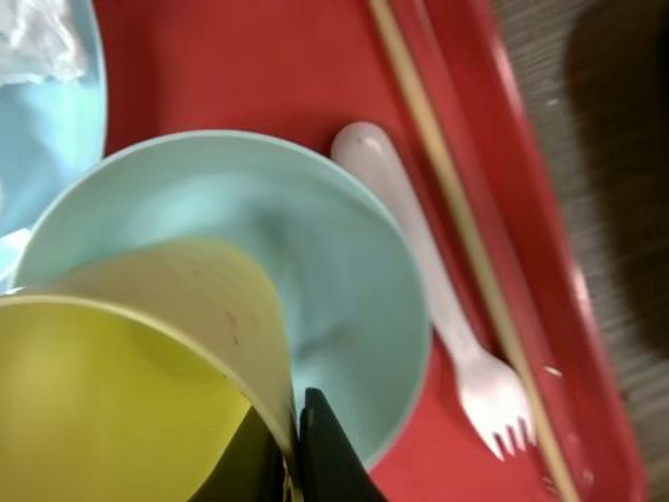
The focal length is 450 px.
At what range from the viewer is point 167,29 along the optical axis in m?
0.147

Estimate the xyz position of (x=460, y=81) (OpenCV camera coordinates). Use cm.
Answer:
(4.4, -6.0, 16.4)

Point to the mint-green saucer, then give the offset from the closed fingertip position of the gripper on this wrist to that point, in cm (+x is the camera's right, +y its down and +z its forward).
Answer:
(322,265), offset (0.5, -2.9, 7.3)

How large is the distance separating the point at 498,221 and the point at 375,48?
7.9 centimetres

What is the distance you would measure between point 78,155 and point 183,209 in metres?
0.037

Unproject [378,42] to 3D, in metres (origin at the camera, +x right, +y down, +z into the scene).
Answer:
(0.015, -0.073, 0.160)

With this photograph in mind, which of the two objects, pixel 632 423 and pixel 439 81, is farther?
pixel 632 423

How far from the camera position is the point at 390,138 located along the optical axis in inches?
6.63

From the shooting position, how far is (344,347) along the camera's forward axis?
167mm

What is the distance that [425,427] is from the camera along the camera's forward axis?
197 millimetres

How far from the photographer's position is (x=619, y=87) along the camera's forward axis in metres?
0.181

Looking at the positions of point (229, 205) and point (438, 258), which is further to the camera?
point (438, 258)

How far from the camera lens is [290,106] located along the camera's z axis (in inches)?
6.28

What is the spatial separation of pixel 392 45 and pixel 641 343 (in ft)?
0.546

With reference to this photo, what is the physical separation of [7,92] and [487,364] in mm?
199

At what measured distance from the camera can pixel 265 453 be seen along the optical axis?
0.213 feet

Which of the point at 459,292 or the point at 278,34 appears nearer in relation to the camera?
the point at 278,34

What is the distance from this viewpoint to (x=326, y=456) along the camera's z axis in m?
0.065
